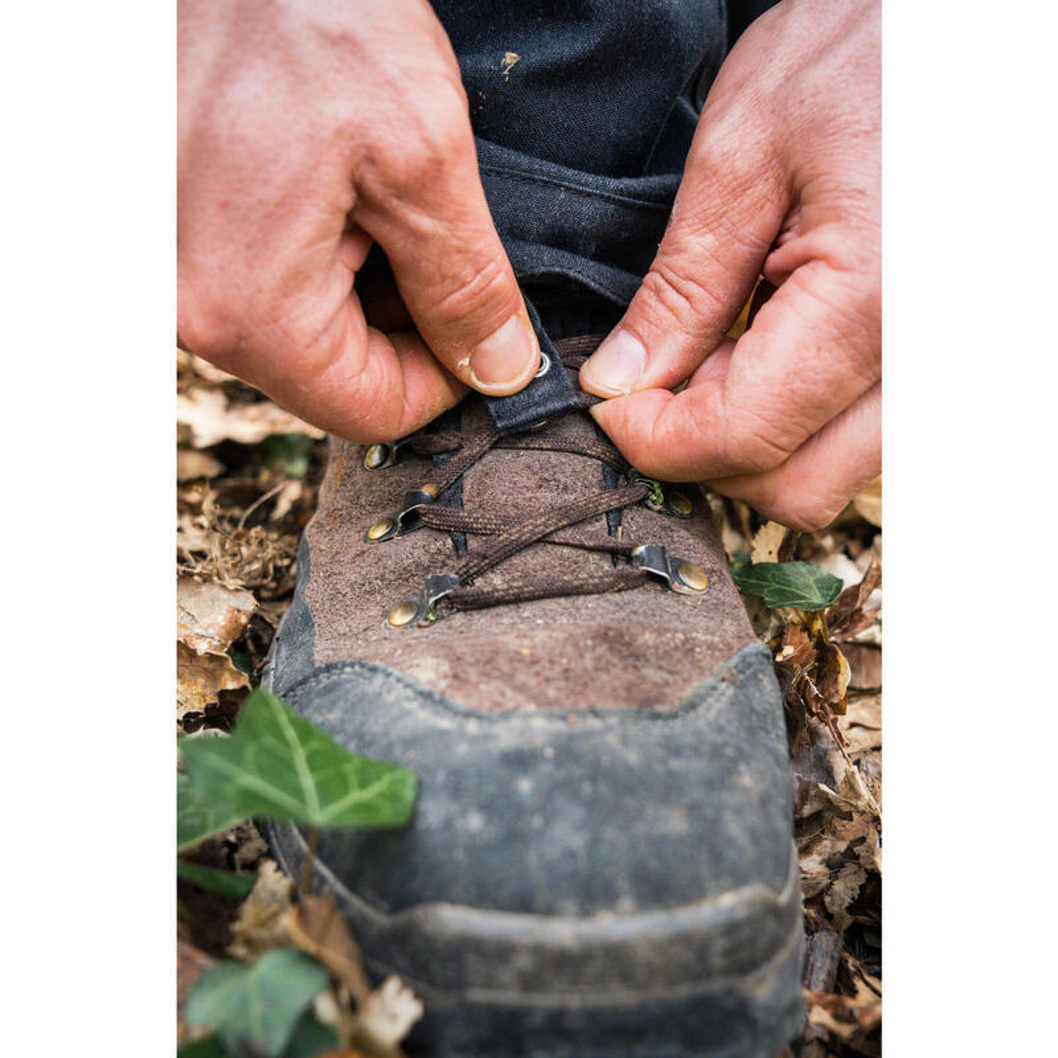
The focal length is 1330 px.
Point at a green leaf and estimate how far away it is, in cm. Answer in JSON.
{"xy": [296, 773], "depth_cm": 26.4}
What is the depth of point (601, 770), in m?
0.265
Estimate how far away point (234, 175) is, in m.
0.298
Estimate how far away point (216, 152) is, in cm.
29.8
